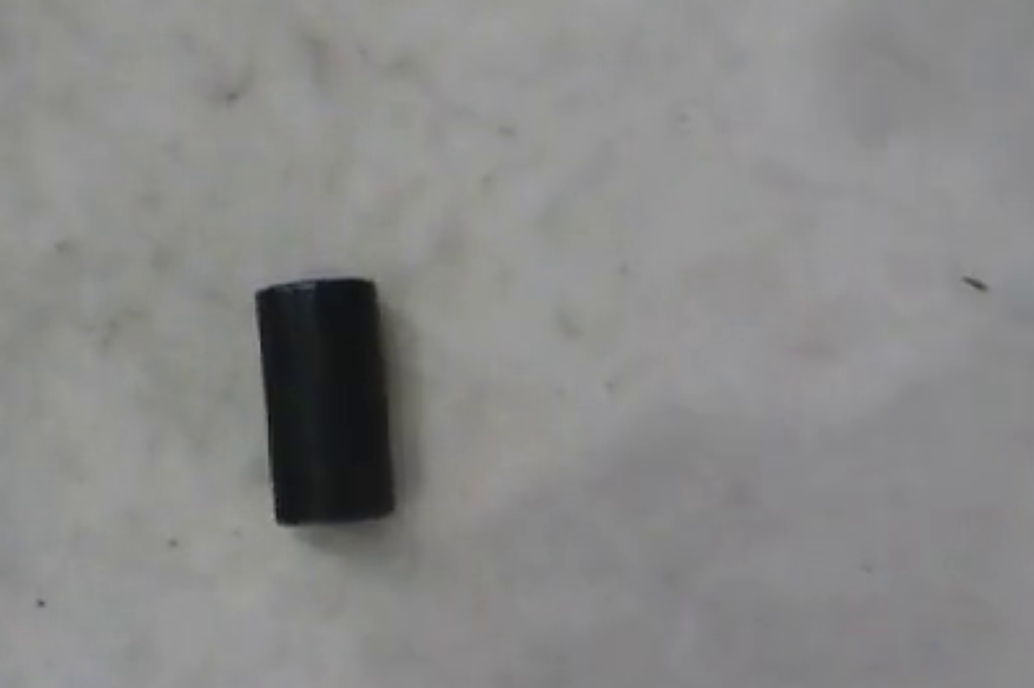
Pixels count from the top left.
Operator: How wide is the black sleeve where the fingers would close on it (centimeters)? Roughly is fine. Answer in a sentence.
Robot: My estimate is 2 centimetres.
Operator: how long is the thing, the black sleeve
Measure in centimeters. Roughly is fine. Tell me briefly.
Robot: Maybe 4 centimetres.
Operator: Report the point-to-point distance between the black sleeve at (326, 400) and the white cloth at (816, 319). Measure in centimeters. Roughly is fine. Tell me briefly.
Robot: Straight line: 7 centimetres.
